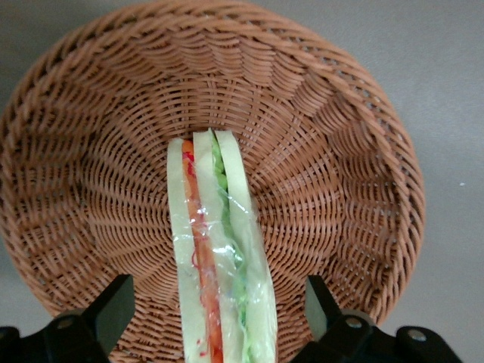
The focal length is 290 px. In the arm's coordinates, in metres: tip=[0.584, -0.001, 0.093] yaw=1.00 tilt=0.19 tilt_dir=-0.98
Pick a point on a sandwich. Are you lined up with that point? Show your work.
Sandwich: pixel (215, 257)
Where the gripper would land: (222, 279)
Offset right in the picture ≈ -0.005 m
Offset up in the picture ≈ 0.011 m
Picture right, in the arm's axes = (cos(yaw), sin(yaw)) = (cos(1.00), sin(1.00)) = (0.540, 0.841)
Picture up, in the arm's axes = (-sin(yaw), cos(yaw)) = (-0.841, 0.540)
Move = offset right · picture right + offset up · picture up = -0.005 · (0.540, 0.841) + 0.011 · (-0.841, 0.540) = (-0.012, 0.002) m
Target = tip + move = (0.584, -0.001) + (-0.012, 0.002) = (0.572, 0.001) m
Length of the move = √((-0.012)² + 0.002²) = 0.012 m
Lined up (within 0.02 m)? 0.012 < 0.02, so yes
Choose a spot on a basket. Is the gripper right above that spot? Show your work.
Basket: pixel (333, 150)
Where the gripper would land: (222, 279)
Offset right in the picture ≈ 0.073 m
Offset up in the picture ≈ 0.055 m
Picture right, in the arm's axes = (cos(yaw), sin(yaw)) = (cos(1.00), sin(1.00)) = (0.540, 0.841)
Picture up, in the arm's axes = (-sin(yaw), cos(yaw)) = (-0.841, 0.540)
Move = offset right · picture right + offset up · picture up = 0.073 · (0.540, 0.841) + 0.055 · (-0.841, 0.540) = (-0.007, 0.091) m
Target = tip + move = (0.584, -0.001) + (-0.007, 0.091) = (0.577, 0.090) m
Length of the move = √((-0.007)² + 0.091²) = 0.091 m
Lined up (within 0.02 m)? 0.091 ≥ 0.02, so no
